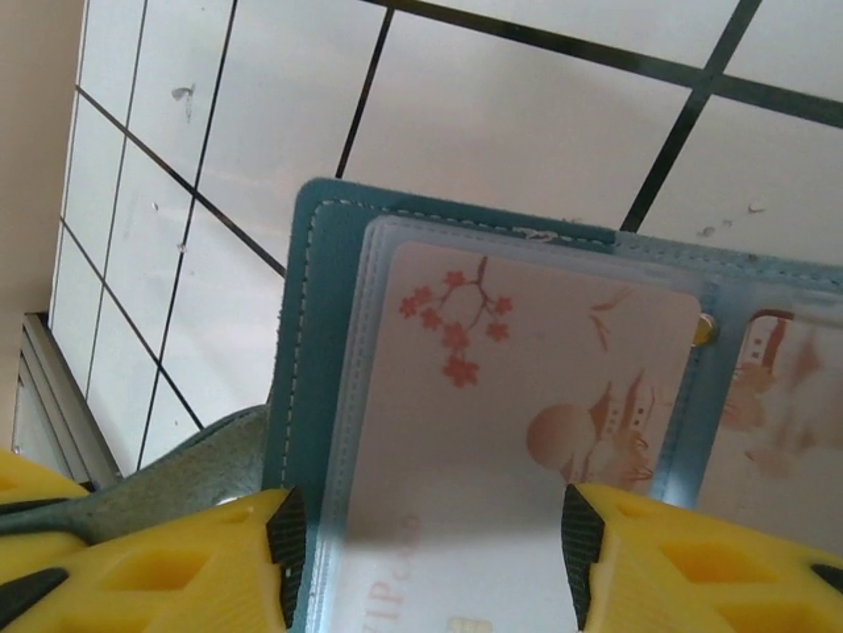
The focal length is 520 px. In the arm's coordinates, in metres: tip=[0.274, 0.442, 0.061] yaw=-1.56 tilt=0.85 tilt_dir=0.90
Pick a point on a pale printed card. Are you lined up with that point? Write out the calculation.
Pale printed card: pixel (527, 396)
Spot straight below the gripper: (432, 514)
Offset right in the image ~ 0.015 m
Offset up in the image ~ 0.021 m
Image right, in the arm's axes = (cos(yaw), sin(yaw)) = (cos(-1.56), sin(-1.56)) = (0.011, -1.000)
Image up, in the arm's axes = (-sin(yaw), cos(yaw)) = (1.000, 0.011)
Move = offset right * image right + offset up * image up = 0.015 * (0.011, -1.000) + 0.021 * (1.000, 0.011) = (0.021, -0.015) m
Target = tip + move = (0.274, 0.442) + (0.021, -0.015) = (0.295, 0.427) m
Distance to move = sqrt(0.021**2 + (-0.015)**2) = 0.026 m
Lined up (within 0.02 m)? 0.026 >= 0.02, so no
